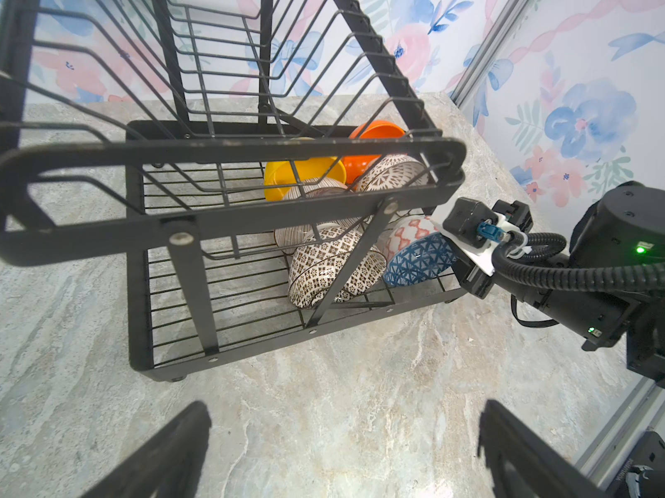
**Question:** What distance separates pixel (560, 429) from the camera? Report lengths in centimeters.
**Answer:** 37.2 centimeters or so.

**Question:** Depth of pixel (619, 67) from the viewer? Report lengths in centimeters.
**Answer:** I'd estimate 49.7 centimeters.

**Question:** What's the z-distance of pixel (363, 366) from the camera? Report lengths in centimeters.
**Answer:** It's roughly 34.5 centimeters from the lens.

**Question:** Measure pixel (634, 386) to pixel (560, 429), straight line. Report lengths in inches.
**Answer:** They're about 8.1 inches apart.

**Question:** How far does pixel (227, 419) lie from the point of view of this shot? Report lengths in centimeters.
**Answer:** Somewhere near 28.5 centimeters.

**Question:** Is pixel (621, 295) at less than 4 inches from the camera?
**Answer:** no

